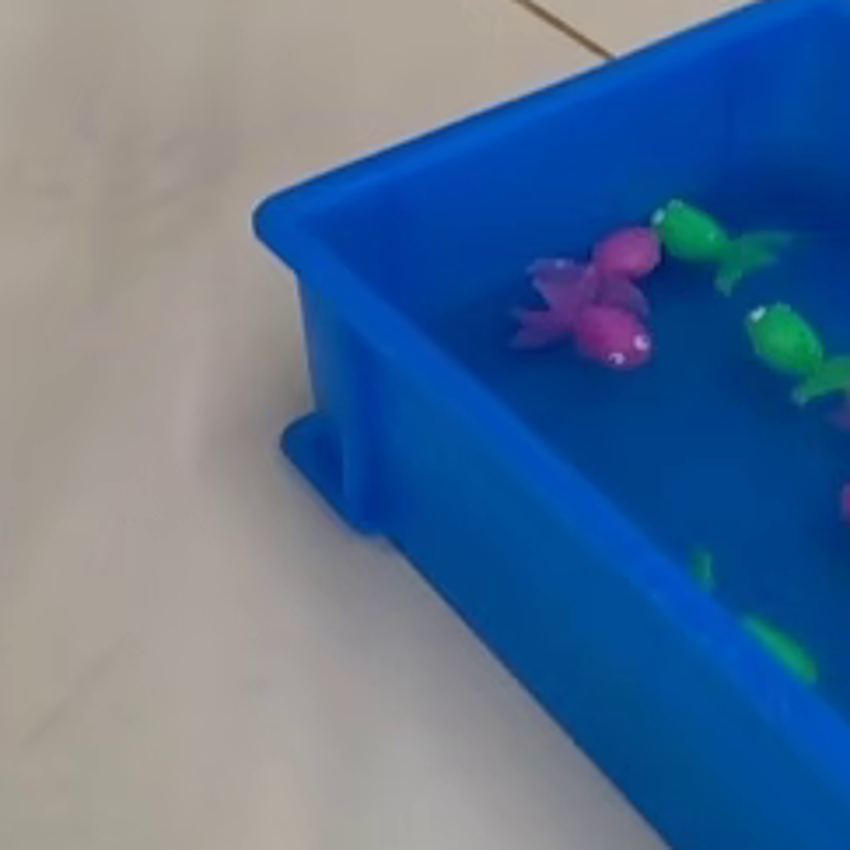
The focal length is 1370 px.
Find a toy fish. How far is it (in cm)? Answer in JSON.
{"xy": [596, 306], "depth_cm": 35.7}
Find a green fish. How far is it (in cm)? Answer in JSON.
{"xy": [687, 232], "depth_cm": 37.5}
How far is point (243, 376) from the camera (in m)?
0.39
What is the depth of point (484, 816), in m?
0.28
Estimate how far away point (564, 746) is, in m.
0.29
